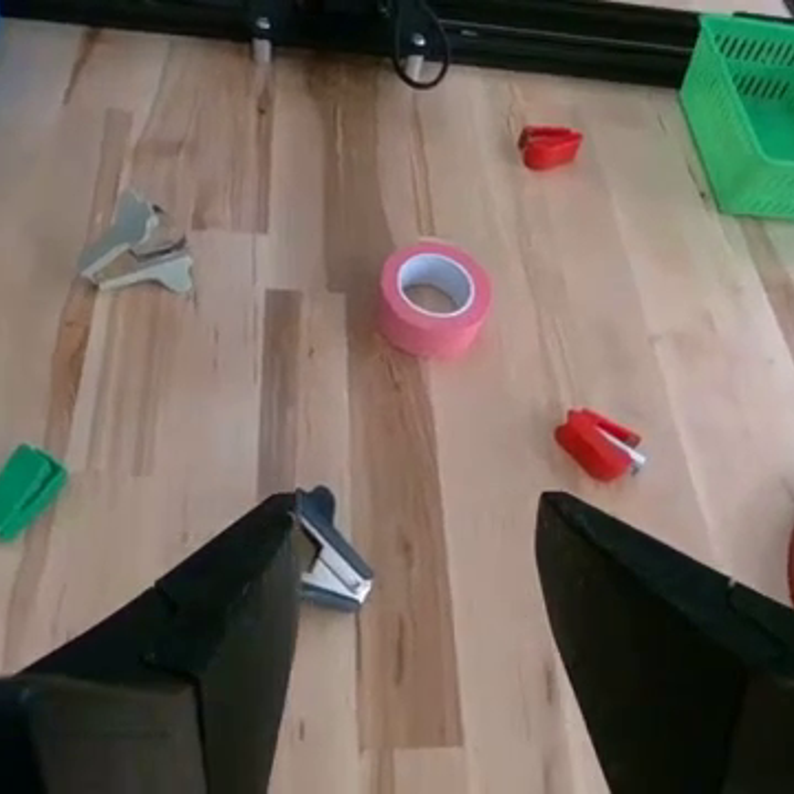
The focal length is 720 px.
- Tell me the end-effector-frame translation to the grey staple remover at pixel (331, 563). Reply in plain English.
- You'd move 23 mm left, 118 mm down and 165 mm forward.
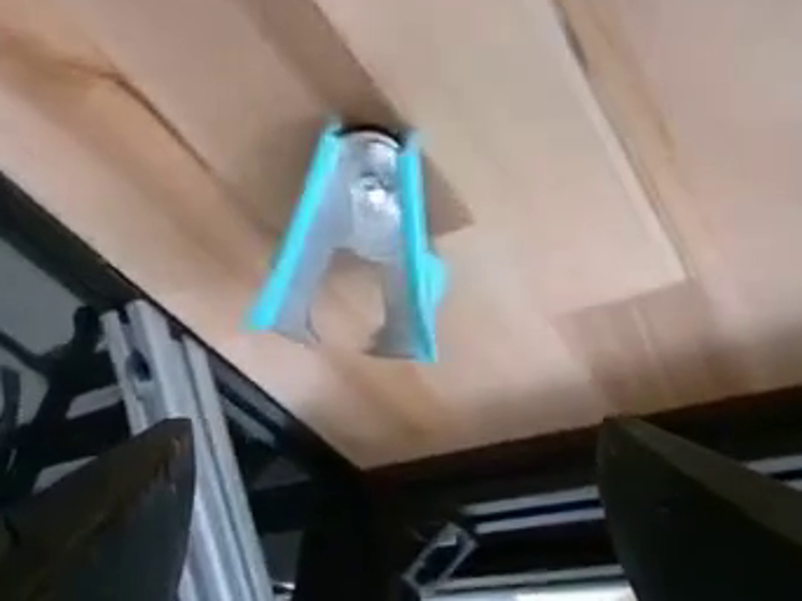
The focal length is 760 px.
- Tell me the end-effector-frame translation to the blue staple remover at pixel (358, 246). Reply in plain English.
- You'd move 6 mm left, 12 mm up and 65 mm forward.
